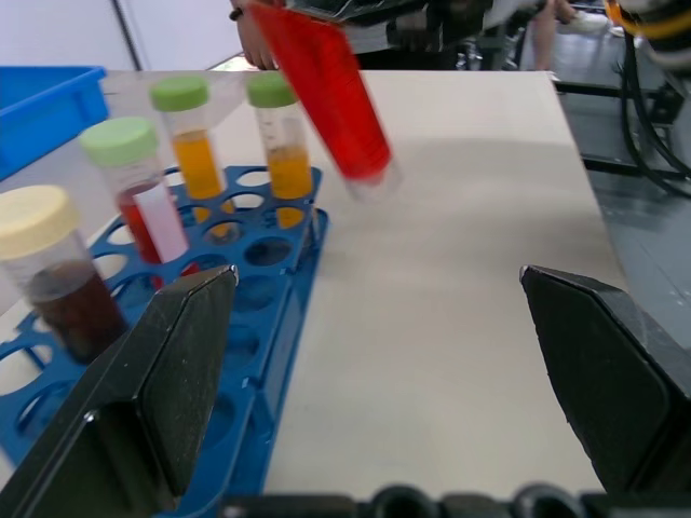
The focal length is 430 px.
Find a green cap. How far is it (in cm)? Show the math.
Position in the image: (123, 140)
Edge pixels: (86, 152), (155, 129)
Apparent span = √((155 - 86)² + (152 - 129)²) = 73 px
True span ≈ 3.3 cm
Distance from the camera = focal length × true span / apparent span = 430 × 3.3 / 73 = 19.4 cm
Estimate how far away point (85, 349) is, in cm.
19.2
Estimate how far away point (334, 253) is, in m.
0.31
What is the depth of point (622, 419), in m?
0.07
